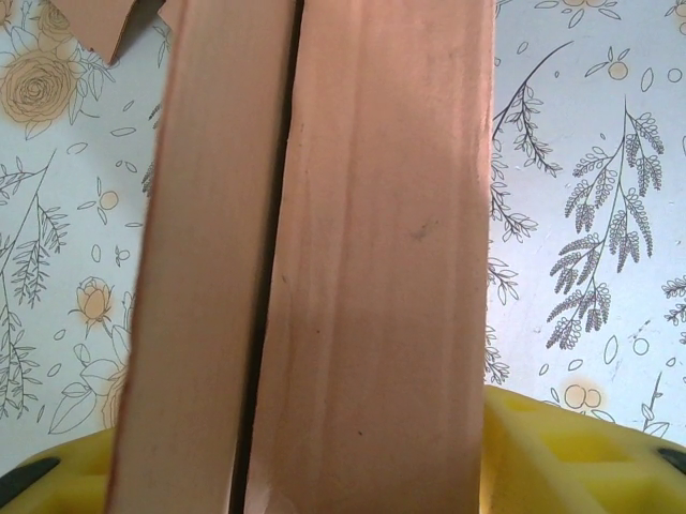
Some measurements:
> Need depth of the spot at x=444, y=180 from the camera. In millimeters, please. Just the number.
74
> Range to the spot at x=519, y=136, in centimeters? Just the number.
18.1
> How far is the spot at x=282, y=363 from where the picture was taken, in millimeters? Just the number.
67
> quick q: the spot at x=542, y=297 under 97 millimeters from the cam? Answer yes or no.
No.
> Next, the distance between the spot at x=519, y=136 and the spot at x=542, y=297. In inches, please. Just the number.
2.8
